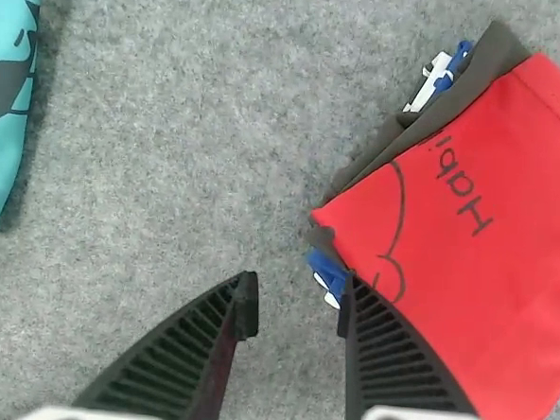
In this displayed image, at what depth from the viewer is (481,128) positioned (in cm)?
23.2

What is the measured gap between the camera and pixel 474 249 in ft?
0.717

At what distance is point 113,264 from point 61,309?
4.2 cm

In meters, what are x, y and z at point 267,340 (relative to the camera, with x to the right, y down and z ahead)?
(-0.008, 0.086, 0.280)

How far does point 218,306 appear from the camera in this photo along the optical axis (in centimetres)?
11.8

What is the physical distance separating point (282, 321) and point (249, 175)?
0.098 meters

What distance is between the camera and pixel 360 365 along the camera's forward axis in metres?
0.093

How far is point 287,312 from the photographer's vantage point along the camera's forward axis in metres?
0.280

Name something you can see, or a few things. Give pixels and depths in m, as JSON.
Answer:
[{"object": "red shirt", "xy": [466, 263], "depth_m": 0.216}]

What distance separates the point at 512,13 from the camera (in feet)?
0.895

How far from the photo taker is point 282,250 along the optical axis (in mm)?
274

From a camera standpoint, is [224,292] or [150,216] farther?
[150,216]

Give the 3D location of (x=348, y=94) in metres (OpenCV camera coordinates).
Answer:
(0.043, -0.072, 0.267)

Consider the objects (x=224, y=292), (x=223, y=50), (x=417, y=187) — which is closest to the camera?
(x=224, y=292)

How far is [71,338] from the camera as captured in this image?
0.873 feet

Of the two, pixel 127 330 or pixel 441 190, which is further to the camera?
pixel 127 330

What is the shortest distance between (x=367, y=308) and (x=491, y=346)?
0.426ft

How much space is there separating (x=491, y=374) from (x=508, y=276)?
49mm
